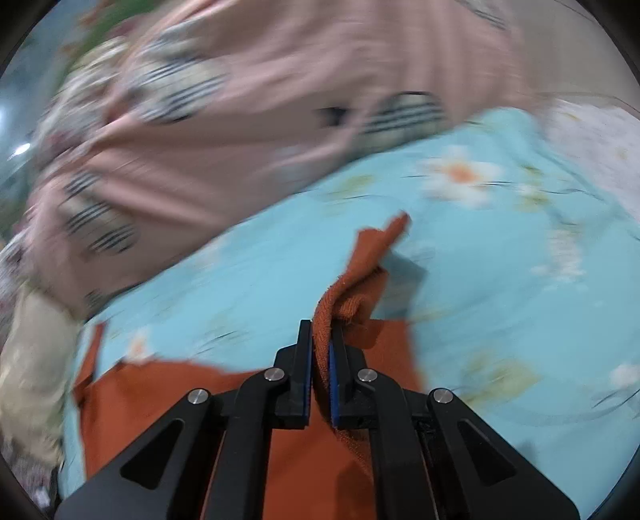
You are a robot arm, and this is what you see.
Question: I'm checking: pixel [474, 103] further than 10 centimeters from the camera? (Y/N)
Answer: Y

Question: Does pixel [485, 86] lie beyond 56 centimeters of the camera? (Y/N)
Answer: N

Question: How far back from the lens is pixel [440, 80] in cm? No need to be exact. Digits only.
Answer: 24

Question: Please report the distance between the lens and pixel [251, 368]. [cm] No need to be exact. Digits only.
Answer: 22

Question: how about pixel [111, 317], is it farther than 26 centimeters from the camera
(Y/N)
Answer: Y

